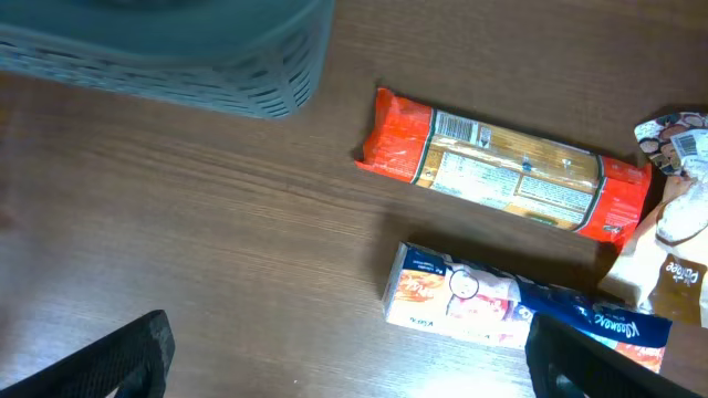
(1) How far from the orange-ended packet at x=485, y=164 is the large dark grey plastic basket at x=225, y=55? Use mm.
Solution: about 302mm
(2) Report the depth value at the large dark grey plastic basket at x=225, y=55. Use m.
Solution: about 0.114m
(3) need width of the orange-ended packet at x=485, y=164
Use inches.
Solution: about 3.2in
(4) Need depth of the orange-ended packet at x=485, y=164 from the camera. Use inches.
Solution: about 14.2in
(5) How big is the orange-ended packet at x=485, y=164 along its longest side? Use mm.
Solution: about 284mm
